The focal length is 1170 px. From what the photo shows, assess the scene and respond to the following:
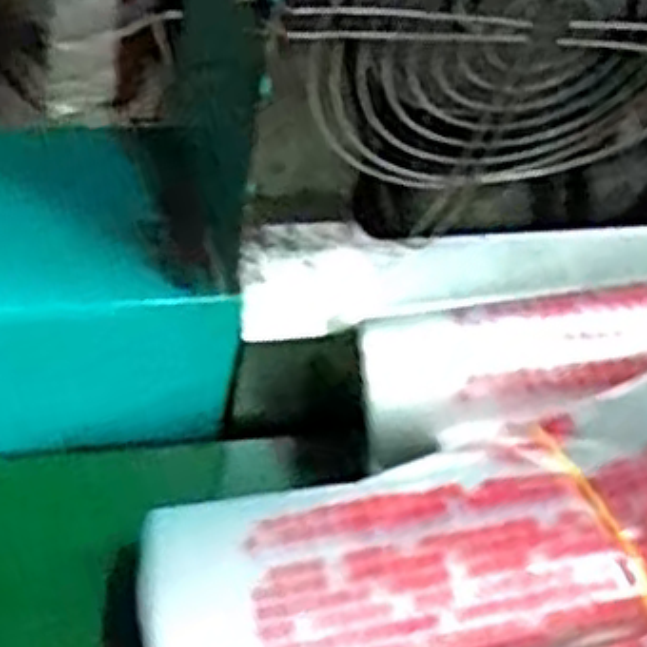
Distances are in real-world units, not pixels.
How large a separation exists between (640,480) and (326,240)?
169 millimetres

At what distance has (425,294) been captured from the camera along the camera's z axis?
1.707 feet

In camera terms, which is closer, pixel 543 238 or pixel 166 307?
pixel 166 307

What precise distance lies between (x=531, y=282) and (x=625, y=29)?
0.449 feet

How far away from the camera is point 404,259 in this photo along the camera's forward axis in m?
0.520

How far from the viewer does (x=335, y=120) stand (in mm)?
437

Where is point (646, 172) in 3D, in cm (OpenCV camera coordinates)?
(16.1, -7.6, 59.4)

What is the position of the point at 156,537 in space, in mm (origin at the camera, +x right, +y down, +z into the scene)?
(-64, 83, 452)

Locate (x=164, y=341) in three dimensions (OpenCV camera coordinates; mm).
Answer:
(-67, 8, 495)

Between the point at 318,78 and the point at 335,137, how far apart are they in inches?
1.42

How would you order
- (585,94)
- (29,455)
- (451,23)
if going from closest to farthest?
(451,23)
(585,94)
(29,455)

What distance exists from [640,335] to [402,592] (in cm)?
15.8

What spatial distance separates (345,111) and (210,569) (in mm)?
176

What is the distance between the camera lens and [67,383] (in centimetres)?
49.7

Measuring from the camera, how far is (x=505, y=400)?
494 millimetres

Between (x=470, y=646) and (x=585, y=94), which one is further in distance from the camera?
(x=585, y=94)

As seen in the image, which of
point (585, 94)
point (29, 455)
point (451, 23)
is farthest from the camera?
point (29, 455)

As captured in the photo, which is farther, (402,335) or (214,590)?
(402,335)

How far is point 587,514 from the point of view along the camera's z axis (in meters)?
0.422

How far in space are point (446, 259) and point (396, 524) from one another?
0.142 metres

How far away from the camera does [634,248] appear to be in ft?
1.804

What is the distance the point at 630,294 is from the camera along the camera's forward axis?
1.652 feet

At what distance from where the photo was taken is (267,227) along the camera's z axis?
50.7 cm
